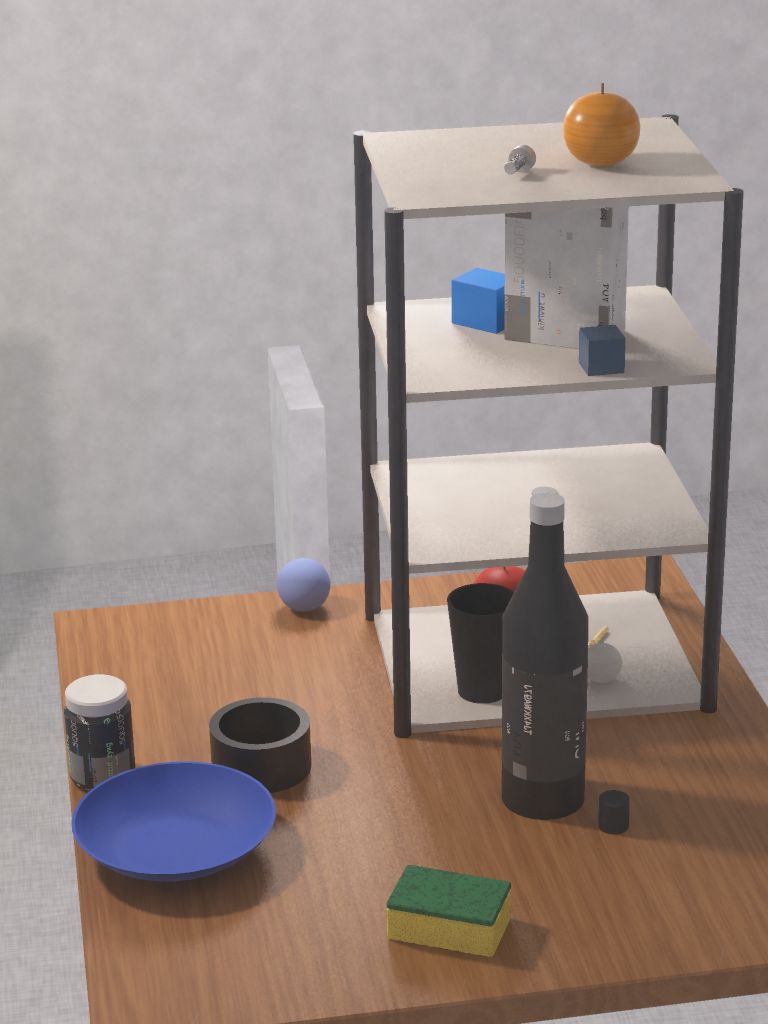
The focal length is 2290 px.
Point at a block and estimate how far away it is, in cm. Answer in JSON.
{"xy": [479, 300], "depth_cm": 218.0}
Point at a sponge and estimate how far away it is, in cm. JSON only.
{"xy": [449, 910], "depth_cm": 188.2}
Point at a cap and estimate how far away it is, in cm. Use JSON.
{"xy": [613, 812], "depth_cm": 203.4}
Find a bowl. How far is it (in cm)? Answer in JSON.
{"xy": [173, 820], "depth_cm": 207.0}
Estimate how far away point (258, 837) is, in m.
2.011
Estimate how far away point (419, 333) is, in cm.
218.8
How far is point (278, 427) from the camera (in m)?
3.687
